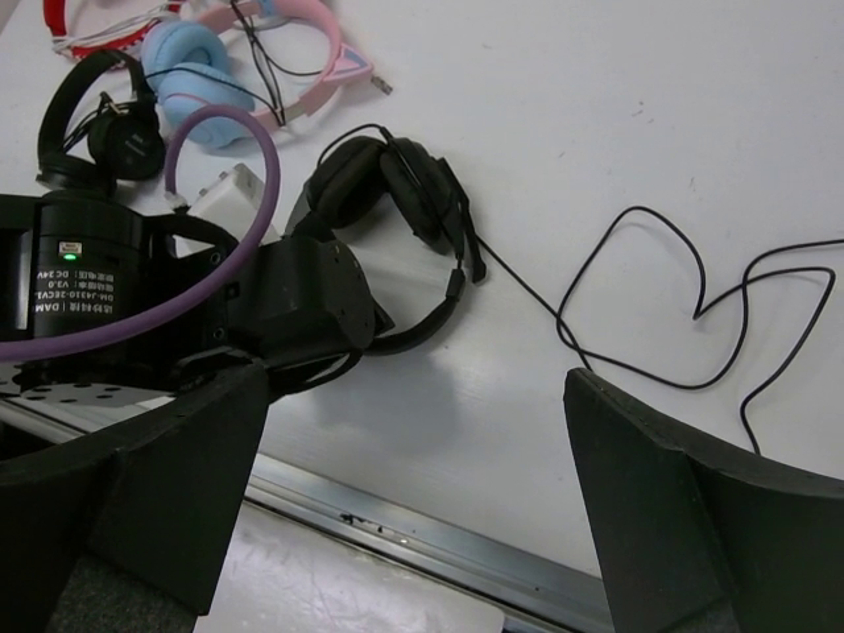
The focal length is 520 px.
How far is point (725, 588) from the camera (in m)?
0.067
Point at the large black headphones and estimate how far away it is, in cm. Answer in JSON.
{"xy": [367, 168], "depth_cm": 43.8}
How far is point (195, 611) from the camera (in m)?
0.107
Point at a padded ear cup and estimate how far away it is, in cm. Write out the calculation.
Position in the image: (172, 45)
Edge pixels: (141, 62), (220, 40)
Apparent span = √((220 - 141)² + (62 - 40)²) = 82 px
Actual span ≈ 8.2 cm
Distance = focal length × actual span / apparent span = 520 × 8.2 / 82 = 52.0 cm
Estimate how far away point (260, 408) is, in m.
0.144
